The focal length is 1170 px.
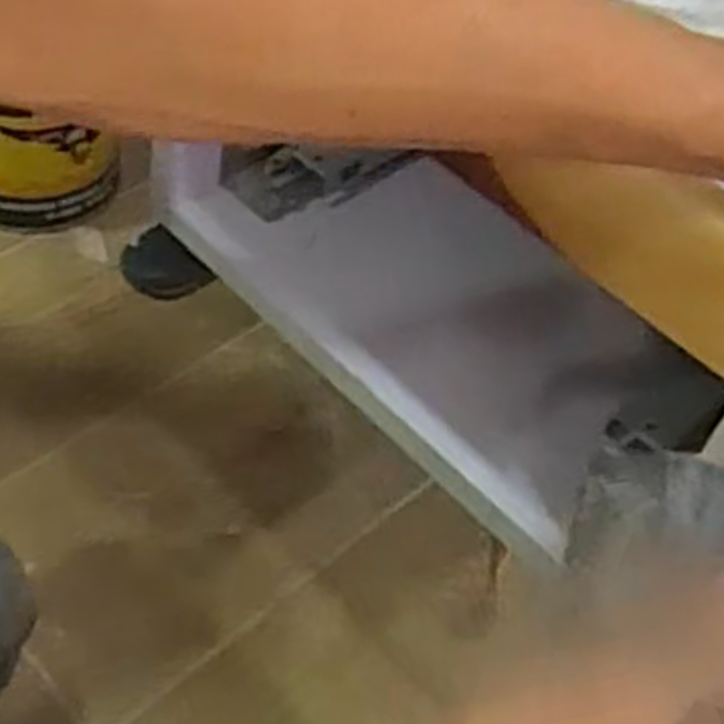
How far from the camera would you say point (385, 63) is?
0.267m

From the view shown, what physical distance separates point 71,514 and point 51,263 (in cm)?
24.9

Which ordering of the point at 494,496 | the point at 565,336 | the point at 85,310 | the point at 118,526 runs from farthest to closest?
the point at 85,310
the point at 118,526
the point at 565,336
the point at 494,496

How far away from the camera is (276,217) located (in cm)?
66.0

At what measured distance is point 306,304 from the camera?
2.091ft

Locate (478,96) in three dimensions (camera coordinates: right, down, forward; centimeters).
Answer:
(2.8, -6.5, 28.4)

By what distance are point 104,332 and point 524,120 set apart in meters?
0.731

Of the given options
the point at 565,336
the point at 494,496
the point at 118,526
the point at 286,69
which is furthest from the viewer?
the point at 118,526

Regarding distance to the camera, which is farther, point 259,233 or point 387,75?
point 259,233

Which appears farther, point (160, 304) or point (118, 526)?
point (160, 304)

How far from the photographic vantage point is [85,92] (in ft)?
0.810

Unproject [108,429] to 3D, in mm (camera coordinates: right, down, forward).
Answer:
(-202, 53, 928)

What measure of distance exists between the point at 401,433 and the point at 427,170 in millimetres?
179

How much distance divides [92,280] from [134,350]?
8.4cm

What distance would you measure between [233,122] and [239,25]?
2.7 centimetres

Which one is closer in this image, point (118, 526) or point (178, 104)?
point (178, 104)

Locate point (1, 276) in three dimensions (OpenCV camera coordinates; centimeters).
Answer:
(-31.4, -7.4, 99.3)

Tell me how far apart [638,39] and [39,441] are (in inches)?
27.71

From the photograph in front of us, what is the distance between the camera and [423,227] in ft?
2.195

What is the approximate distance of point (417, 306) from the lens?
2.085 ft

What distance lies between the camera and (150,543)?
0.873 metres

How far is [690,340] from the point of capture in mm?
401

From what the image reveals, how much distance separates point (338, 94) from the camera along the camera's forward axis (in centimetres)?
26.6
